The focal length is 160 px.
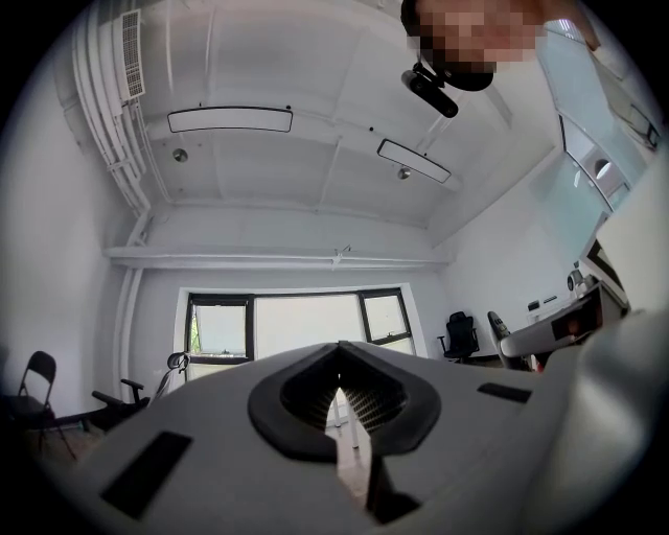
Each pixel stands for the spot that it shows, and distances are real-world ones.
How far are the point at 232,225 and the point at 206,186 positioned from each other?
80.6 cm

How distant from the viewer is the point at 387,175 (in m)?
2.29

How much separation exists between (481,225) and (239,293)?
4.20 metres

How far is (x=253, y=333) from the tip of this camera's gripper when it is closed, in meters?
2.19

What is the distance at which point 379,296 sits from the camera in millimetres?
2728

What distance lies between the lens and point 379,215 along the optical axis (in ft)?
9.97

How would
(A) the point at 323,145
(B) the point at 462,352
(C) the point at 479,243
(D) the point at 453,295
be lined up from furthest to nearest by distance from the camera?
(D) the point at 453,295 > (C) the point at 479,243 > (B) the point at 462,352 > (A) the point at 323,145

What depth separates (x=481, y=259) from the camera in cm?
229.5

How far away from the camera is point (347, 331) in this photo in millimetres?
2333

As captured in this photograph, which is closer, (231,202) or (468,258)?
(231,202)

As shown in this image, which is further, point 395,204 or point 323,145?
point 395,204

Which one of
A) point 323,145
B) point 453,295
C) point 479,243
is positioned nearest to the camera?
point 323,145

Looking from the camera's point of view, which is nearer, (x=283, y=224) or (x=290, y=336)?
(x=290, y=336)

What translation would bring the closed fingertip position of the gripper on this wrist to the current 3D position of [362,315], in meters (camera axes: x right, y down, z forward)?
(0.407, 0.725, 2.341)

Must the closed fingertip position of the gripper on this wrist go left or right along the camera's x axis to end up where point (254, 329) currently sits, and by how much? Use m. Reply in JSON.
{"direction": "left", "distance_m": 1.088}

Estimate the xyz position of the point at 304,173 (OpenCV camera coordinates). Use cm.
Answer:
(-46.4, -136.5, 210.2)

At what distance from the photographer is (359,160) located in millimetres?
2021

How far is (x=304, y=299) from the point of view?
2.34m

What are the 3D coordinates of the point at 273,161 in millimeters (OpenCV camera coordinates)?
(-857, -1437, 1835)

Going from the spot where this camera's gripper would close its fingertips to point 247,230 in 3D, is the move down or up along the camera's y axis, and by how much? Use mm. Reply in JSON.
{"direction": "up", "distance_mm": 562}

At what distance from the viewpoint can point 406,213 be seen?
3.18 metres

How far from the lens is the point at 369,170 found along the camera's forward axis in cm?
220.3

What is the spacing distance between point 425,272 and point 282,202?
9.963ft

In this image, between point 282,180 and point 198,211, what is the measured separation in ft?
4.53

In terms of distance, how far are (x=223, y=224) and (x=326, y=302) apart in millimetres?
1932

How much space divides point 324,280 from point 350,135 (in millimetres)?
1968

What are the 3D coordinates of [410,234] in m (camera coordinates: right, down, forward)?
(1.599, -0.695, 3.197)
